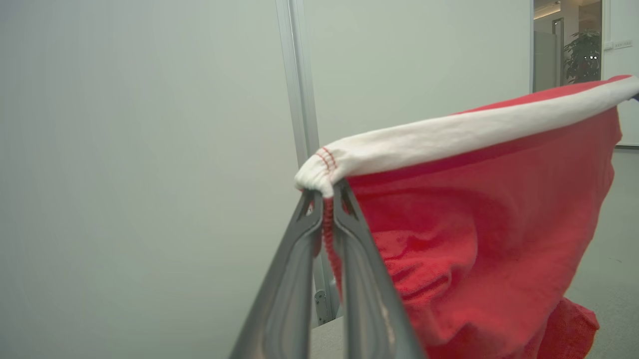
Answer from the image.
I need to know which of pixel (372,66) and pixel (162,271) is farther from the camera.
pixel (372,66)
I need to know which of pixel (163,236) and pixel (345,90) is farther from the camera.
pixel (345,90)
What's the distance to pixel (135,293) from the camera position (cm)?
56.0
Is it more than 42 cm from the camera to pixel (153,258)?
yes
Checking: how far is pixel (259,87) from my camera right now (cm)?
60.2
